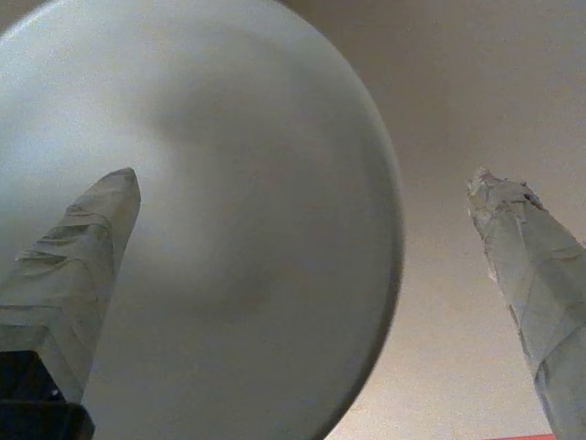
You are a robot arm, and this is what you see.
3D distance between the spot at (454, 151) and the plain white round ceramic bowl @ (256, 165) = 0.06 metres
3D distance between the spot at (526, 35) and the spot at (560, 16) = 0.01 metres
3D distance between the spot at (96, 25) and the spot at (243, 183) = 0.06 metres
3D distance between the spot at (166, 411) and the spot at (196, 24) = 0.10 metres
